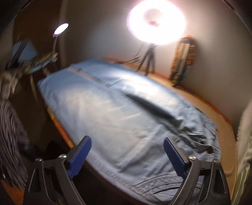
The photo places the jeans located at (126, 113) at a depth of 29 cm.
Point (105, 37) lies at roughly 75 cm from the camera.
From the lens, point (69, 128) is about 22 cm away.
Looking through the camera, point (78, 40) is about 106 cm away.
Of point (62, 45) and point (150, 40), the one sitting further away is point (62, 45).
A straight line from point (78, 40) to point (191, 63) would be 145 cm long.
